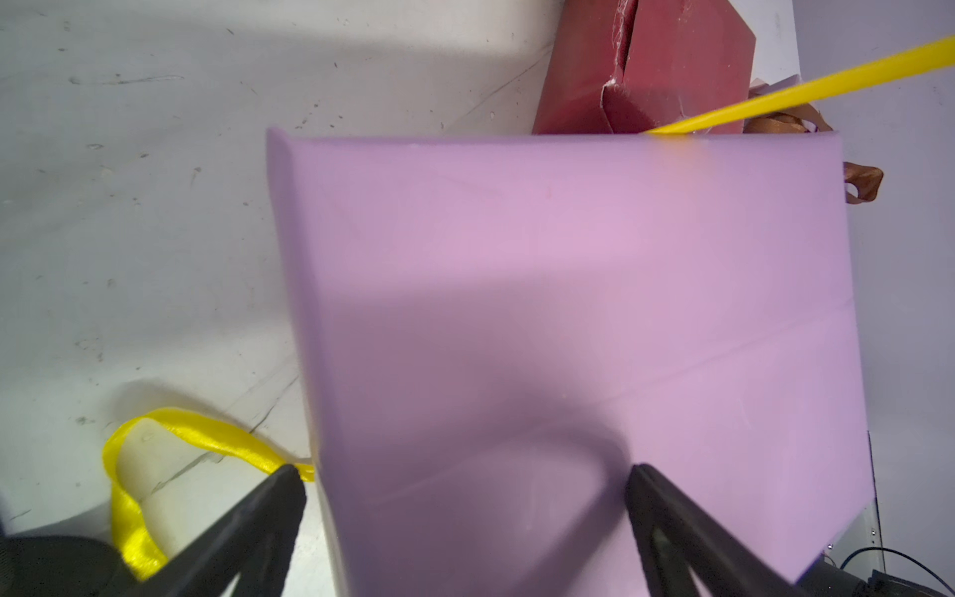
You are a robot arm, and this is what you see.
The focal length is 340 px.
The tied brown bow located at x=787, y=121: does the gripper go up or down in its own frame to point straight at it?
up
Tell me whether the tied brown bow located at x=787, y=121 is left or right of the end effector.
right
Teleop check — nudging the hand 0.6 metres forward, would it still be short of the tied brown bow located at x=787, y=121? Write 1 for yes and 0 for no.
0
